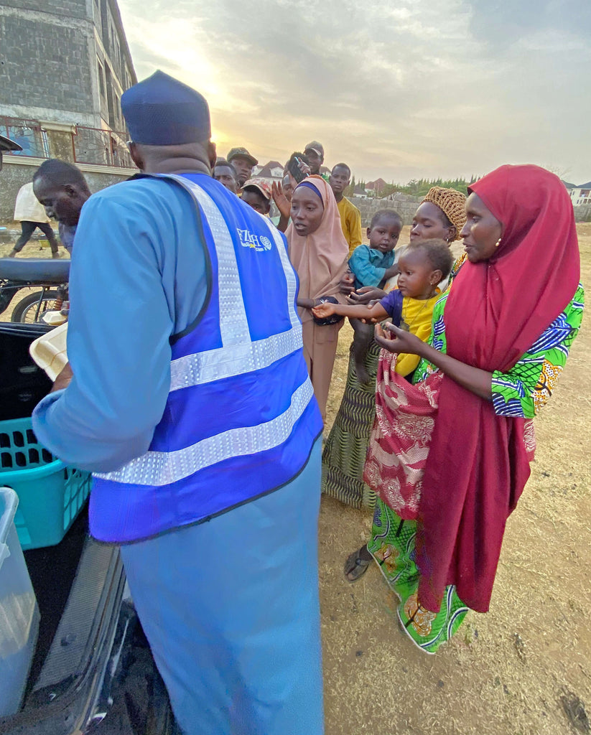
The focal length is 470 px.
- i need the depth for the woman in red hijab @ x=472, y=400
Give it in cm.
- About 141.9 centimeters from the camera.
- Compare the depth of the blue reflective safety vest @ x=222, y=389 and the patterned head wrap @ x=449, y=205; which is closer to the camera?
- the blue reflective safety vest
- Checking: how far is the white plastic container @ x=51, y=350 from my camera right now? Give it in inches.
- It's roughly 46.7 inches from the lens.
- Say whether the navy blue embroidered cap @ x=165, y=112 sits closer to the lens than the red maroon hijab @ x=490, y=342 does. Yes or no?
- yes
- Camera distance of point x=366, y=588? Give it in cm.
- Roughly 198.5 centimeters from the viewpoint.
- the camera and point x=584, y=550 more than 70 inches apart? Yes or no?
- yes
